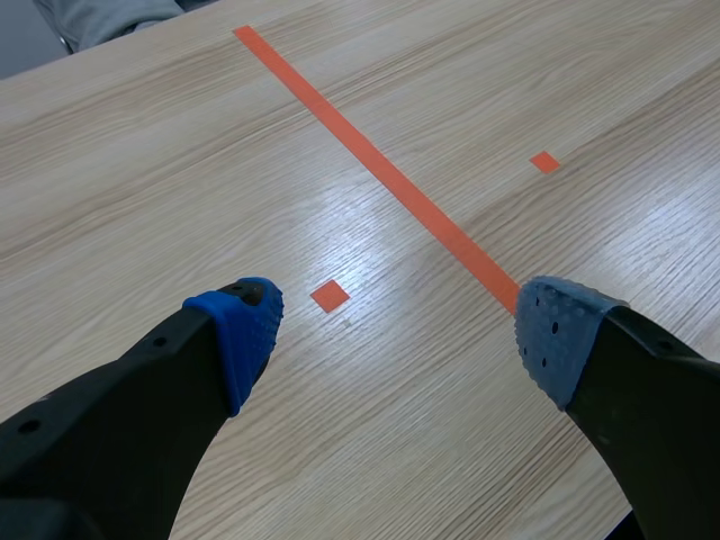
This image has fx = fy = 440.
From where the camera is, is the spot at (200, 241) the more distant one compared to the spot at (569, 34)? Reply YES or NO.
NO
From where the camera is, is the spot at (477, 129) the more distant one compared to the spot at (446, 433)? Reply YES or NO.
YES
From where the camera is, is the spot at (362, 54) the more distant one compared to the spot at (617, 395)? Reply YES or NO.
YES
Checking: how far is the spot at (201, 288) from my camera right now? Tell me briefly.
The depth of the spot at (201, 288) is 12.1 inches.
